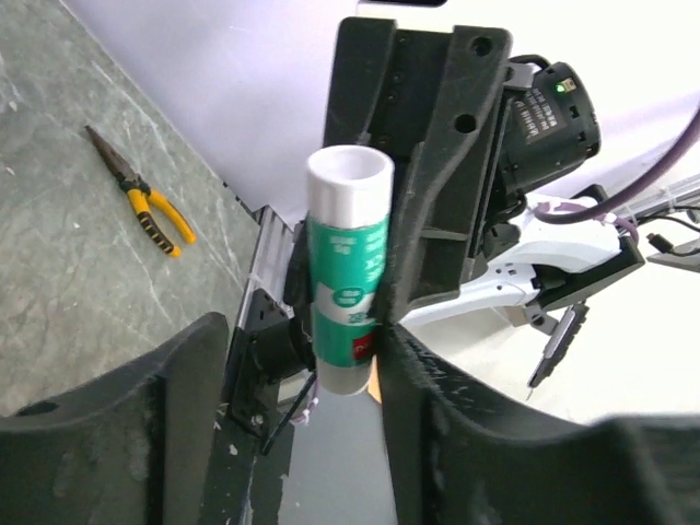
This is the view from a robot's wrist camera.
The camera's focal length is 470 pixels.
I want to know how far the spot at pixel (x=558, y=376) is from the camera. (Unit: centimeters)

142.6

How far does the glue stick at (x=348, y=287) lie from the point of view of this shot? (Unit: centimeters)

11.6

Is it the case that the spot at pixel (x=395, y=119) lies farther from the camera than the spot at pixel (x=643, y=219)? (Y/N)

N

